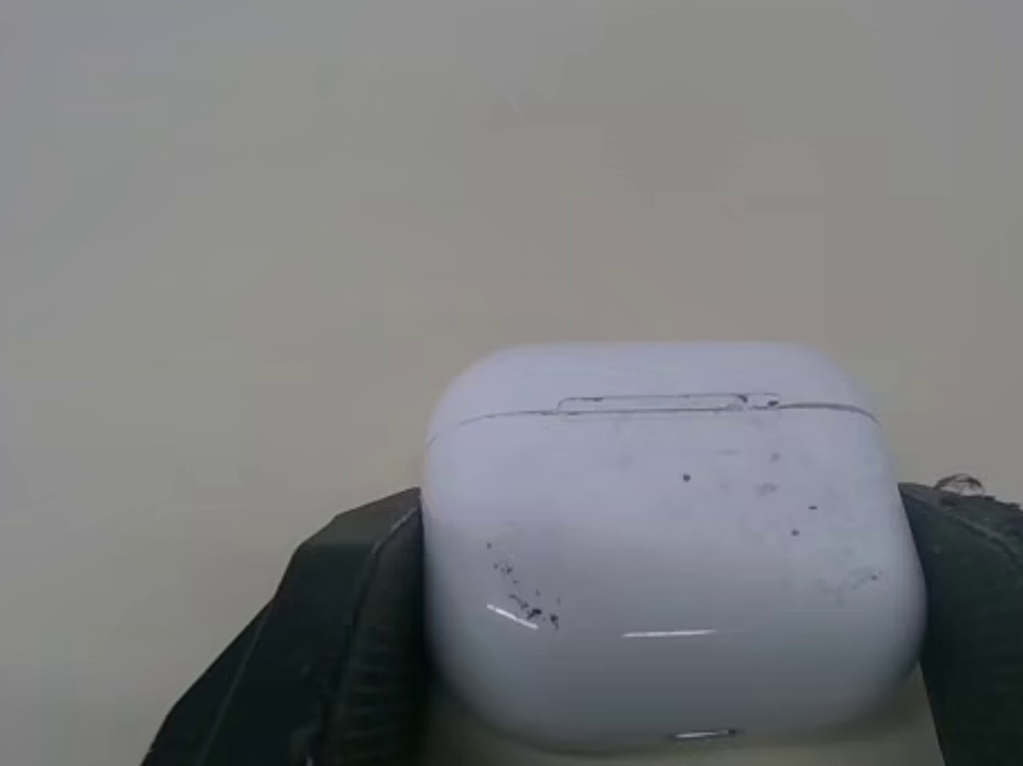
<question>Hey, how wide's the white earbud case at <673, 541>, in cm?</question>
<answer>around 4.7cm</answer>
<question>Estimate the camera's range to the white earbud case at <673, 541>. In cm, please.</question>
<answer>around 8.1cm</answer>
